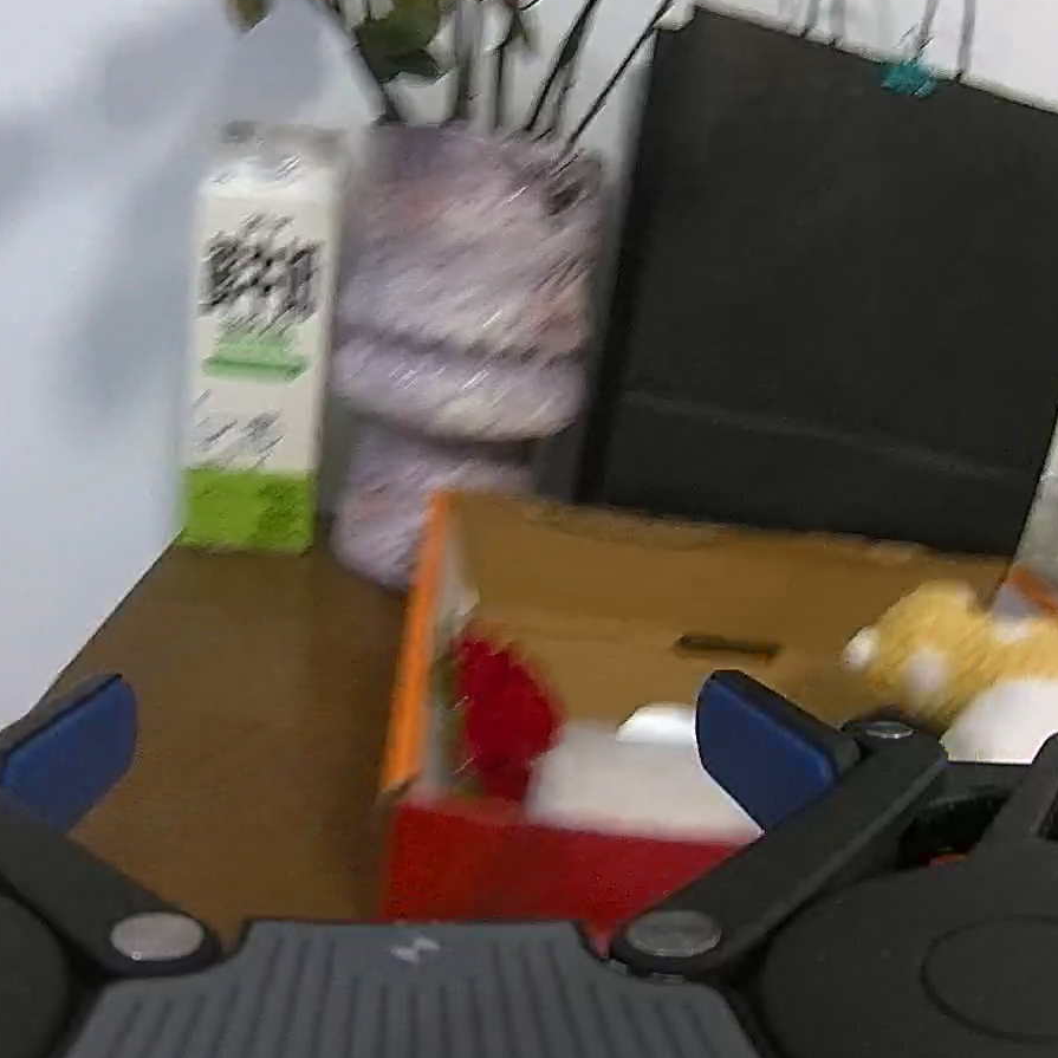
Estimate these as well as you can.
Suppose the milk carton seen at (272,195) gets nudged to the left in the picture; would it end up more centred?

No

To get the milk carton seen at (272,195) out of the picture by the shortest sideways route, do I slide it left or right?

Left

